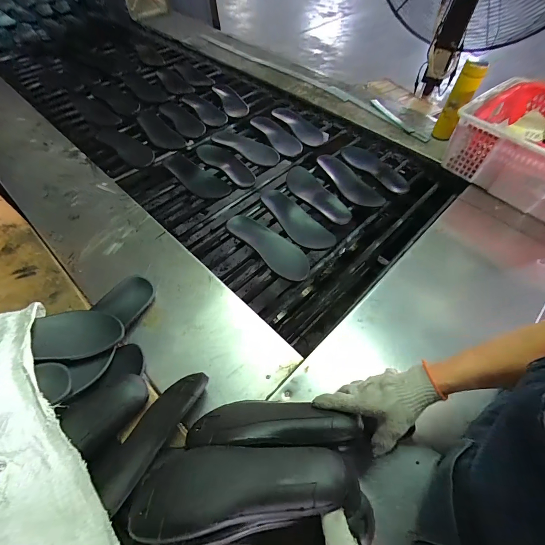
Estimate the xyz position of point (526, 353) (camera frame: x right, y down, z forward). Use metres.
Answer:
(0.319, 0.102, 0.367)

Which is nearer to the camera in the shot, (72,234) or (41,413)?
(41,413)

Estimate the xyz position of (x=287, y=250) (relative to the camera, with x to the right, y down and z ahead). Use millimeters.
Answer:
(40, -57, 763)

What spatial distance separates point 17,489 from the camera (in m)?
0.354

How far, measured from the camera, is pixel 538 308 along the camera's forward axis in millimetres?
669

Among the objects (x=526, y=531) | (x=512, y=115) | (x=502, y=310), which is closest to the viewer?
(x=526, y=531)

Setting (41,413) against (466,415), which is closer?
(41,413)

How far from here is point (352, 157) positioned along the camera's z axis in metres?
0.957

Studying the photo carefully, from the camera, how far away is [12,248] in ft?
2.419

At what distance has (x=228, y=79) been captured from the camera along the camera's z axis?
4.220 ft

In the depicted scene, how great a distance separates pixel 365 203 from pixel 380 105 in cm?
47.6

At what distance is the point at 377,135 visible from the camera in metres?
1.022

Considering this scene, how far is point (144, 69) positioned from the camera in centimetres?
131.8

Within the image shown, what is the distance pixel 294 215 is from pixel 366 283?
2.446 feet

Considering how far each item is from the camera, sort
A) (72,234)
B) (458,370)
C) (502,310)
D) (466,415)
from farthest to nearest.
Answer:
1. (72,234)
2. (502,310)
3. (466,415)
4. (458,370)

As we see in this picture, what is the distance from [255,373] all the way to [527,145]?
0.827 meters

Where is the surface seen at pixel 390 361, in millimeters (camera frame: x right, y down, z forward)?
(235, 177, 579)

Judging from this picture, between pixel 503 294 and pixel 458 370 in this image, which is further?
pixel 503 294

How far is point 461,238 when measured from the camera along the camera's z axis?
2.543 ft

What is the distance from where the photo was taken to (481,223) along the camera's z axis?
780 mm

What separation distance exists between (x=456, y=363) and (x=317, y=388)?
24.4 centimetres

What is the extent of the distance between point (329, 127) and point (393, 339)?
0.837 metres

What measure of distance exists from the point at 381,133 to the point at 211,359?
921 millimetres
